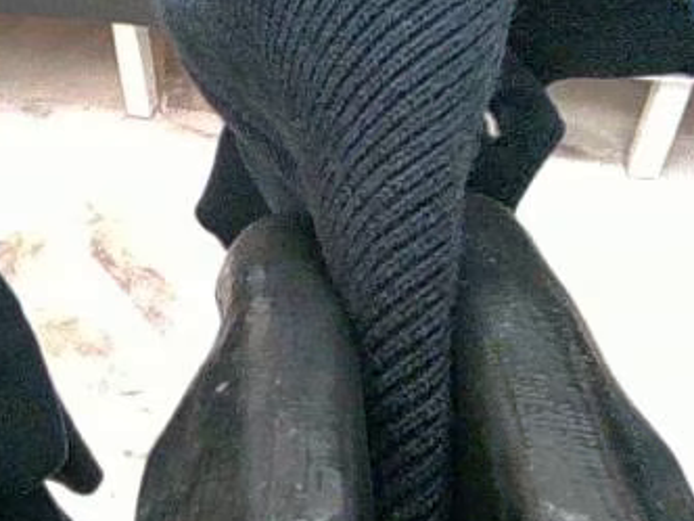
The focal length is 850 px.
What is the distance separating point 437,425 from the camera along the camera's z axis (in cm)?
6.3

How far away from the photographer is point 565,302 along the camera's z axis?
6.9cm

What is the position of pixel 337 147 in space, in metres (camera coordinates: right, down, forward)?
(-0.001, -0.009, 0.068)

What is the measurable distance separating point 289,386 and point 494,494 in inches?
0.61

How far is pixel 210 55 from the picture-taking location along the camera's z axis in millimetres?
88

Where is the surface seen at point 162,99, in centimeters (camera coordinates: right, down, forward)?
(-27.7, -24.0, 125.8)

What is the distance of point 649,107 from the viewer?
110.2cm

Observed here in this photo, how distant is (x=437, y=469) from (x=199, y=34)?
2.06 inches

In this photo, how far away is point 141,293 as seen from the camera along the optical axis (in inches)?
41.65

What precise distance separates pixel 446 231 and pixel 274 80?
20mm

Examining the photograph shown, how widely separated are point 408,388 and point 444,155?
18 mm

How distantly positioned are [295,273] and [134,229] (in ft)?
3.628

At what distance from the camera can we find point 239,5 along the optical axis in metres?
0.077

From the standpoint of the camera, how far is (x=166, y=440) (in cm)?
6.1

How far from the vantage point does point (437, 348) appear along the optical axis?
0.065 m

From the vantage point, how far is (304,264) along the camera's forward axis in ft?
0.231

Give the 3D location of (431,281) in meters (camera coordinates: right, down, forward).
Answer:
(0.006, 0.002, 0.066)
